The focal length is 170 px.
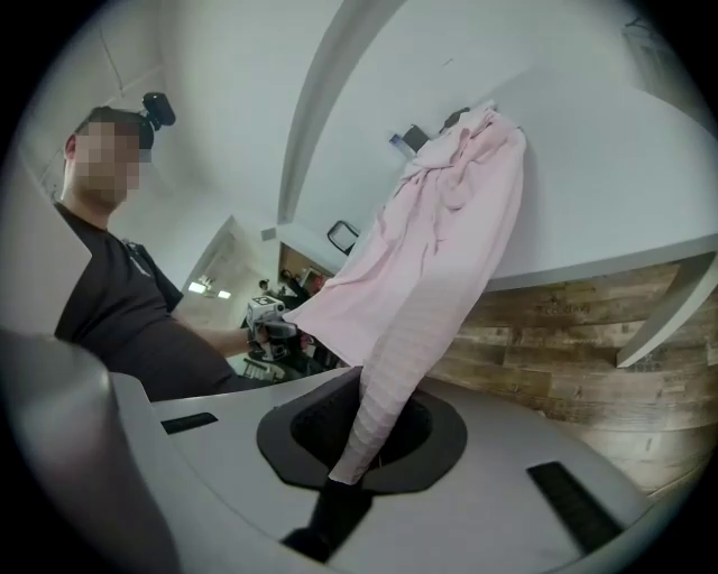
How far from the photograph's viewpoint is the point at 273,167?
1150 millimetres

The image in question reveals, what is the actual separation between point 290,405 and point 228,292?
19.442 ft

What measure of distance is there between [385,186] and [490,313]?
3.638 feet

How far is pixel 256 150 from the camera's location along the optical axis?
1.013 m

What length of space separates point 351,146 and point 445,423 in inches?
52.90

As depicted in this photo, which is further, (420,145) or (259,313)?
(420,145)

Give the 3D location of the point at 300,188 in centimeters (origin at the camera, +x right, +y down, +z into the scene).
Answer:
(-65.3, -97.4, 150.6)

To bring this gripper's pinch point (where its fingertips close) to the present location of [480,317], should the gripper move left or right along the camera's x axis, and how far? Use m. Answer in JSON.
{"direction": "right", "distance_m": 0.652}

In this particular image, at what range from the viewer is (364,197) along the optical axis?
1.350 meters

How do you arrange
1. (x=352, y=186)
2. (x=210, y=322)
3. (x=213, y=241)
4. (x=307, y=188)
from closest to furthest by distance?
(x=352, y=186) < (x=307, y=188) < (x=213, y=241) < (x=210, y=322)

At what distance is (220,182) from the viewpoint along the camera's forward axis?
154.7 cm

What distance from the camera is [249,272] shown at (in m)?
4.684

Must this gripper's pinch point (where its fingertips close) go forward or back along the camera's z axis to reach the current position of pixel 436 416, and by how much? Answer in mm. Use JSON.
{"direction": "back", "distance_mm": 49}

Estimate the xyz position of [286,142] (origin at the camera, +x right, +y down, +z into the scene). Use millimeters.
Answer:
(-542, -986, 902)

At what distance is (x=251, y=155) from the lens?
1067 mm

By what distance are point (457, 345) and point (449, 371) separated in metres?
0.155

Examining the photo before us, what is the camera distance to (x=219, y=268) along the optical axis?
3.726 meters

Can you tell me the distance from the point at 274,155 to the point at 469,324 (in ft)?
5.890

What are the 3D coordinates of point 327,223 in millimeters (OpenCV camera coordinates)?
(-449, -731, 1899)

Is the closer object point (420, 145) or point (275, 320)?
point (275, 320)

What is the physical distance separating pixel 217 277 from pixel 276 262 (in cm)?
192.3

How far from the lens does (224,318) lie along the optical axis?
4.214 m

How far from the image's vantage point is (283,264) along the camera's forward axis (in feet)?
13.300

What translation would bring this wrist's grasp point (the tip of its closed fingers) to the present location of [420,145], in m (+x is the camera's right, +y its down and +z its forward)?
(0.302, -0.813, 0.631)

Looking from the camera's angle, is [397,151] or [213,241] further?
[213,241]

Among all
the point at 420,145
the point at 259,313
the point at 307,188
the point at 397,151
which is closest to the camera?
the point at 259,313

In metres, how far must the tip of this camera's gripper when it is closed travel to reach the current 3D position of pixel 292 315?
0.348
